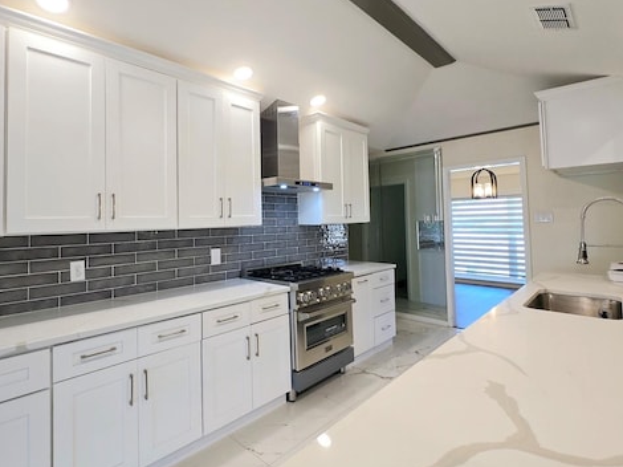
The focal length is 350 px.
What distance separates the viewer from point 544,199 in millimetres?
4014

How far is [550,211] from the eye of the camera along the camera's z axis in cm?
398

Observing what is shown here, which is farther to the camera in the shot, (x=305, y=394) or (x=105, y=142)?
(x=305, y=394)

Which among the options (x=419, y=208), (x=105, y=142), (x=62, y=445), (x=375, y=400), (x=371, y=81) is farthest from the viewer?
(x=419, y=208)

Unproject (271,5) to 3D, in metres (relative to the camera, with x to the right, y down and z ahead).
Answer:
(-0.28, -1.53, 2.21)

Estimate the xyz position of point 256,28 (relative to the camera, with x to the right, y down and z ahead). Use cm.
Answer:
(-40, -145, 234)

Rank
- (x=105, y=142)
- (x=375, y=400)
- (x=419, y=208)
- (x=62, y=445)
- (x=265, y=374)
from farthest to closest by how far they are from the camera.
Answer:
(x=419, y=208)
(x=265, y=374)
(x=105, y=142)
(x=62, y=445)
(x=375, y=400)

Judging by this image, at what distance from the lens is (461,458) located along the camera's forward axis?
777 millimetres

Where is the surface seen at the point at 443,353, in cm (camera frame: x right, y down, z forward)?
(46, 42, 133)

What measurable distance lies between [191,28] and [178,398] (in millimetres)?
2304

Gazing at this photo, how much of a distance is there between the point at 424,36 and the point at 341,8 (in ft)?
2.76

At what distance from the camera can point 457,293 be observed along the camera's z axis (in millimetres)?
6962

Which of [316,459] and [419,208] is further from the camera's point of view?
[419,208]

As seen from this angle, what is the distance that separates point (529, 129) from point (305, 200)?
8.89 feet

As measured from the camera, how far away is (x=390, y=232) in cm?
550

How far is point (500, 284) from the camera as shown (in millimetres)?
7423

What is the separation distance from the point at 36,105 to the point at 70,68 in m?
0.29

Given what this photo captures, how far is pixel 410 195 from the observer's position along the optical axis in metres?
5.04

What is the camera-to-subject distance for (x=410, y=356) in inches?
152

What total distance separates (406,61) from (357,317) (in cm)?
255

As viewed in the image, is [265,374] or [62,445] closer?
[62,445]

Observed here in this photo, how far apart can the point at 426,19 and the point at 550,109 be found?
149 cm

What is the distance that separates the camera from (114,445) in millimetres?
1784
